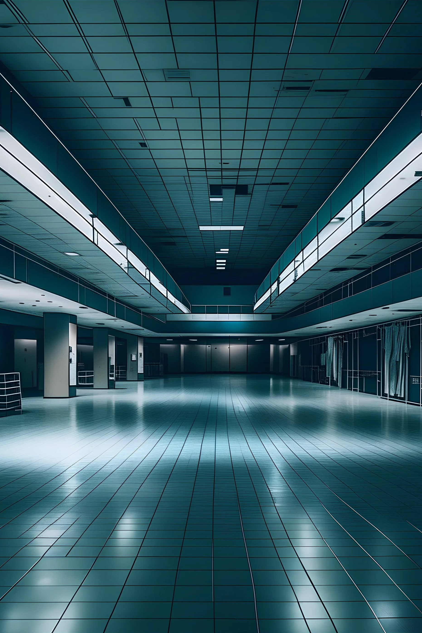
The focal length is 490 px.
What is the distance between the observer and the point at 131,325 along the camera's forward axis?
2646 cm

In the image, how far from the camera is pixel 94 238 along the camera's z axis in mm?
10721

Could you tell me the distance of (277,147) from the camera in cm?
996

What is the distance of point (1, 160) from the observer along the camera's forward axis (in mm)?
6254

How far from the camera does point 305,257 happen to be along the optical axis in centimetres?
1539

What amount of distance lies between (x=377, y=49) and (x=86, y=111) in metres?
4.85

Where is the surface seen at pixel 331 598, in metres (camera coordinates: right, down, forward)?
(0.80, 1.87, 3.23)

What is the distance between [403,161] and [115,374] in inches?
1298

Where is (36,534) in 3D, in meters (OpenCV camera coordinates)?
(-1.60, 1.99, 4.46)

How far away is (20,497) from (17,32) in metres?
5.83

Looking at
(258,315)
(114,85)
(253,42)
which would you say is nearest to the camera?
(253,42)

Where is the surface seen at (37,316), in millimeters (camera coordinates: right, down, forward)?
(-8181, 0, 23147)

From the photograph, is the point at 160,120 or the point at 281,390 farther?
the point at 281,390

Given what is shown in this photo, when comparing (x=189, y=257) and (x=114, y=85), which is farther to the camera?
(x=189, y=257)

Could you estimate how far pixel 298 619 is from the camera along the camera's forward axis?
298cm

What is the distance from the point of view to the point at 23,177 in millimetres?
6867

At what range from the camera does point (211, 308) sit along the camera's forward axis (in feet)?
120

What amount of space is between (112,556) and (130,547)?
22 centimetres

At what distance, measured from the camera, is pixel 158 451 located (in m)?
8.51

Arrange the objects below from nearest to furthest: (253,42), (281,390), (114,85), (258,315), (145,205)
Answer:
(253,42), (114,85), (145,205), (281,390), (258,315)

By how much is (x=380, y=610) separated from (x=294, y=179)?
10.4 m

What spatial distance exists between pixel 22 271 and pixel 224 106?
20.6 feet
